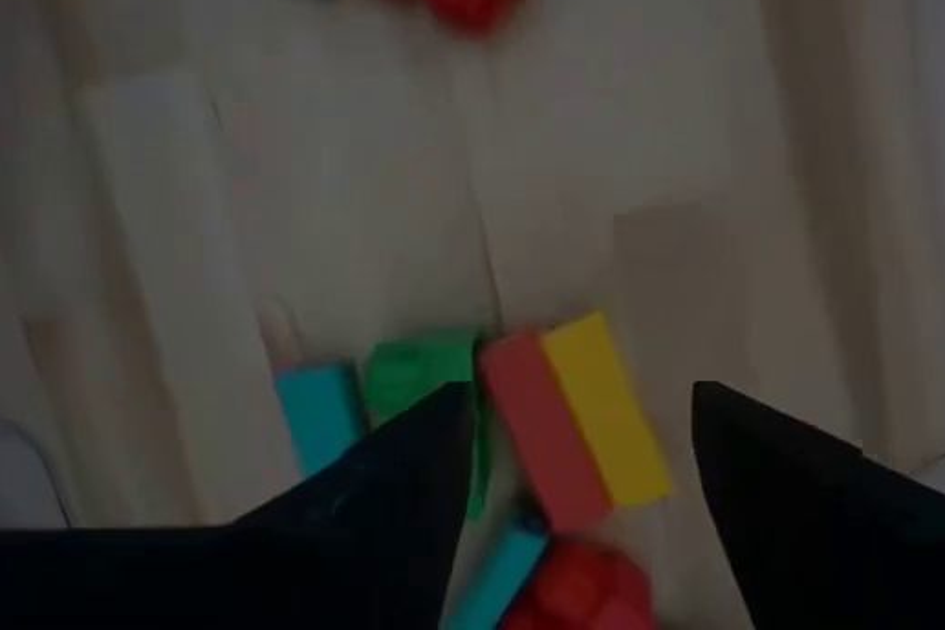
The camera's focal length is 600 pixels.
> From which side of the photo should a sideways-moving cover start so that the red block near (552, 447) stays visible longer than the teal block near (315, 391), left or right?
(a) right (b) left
b
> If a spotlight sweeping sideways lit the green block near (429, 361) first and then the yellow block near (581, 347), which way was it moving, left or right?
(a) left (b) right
b
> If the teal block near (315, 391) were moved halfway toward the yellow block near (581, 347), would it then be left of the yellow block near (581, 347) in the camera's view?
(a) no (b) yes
b
